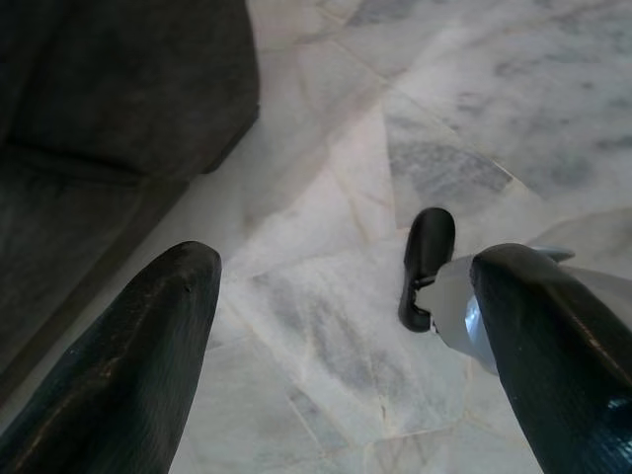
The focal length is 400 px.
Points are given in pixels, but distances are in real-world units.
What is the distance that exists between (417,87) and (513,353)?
0.61m

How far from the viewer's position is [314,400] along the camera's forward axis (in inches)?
26.09

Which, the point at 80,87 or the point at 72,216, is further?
the point at 72,216

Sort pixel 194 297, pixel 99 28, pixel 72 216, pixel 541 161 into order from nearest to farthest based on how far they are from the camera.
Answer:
pixel 194 297 < pixel 99 28 < pixel 72 216 < pixel 541 161

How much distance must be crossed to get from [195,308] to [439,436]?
2.228 feet

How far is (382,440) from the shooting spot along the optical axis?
65.3 cm

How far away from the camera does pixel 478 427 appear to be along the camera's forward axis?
63.6cm

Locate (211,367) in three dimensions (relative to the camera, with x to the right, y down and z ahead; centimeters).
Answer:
(-18.1, 22.6, 68.0)

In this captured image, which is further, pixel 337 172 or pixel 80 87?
pixel 337 172

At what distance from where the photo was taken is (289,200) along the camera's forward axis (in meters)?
0.66

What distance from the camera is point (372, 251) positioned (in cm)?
64.2

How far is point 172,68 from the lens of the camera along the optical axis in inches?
12.75

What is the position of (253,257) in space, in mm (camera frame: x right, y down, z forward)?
(-108, 37, 665)

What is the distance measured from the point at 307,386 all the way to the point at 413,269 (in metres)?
0.26

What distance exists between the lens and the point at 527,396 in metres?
0.08

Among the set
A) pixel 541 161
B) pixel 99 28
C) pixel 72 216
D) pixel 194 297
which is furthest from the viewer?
pixel 541 161

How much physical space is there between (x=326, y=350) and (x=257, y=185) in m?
0.29

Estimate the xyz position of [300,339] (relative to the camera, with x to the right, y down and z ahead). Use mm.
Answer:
(-29, 172, 661)

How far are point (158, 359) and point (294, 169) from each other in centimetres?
60.1

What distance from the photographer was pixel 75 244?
0.37 metres

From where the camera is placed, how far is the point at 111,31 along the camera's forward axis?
0.24m

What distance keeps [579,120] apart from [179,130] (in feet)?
1.88

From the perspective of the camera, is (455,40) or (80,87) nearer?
(80,87)
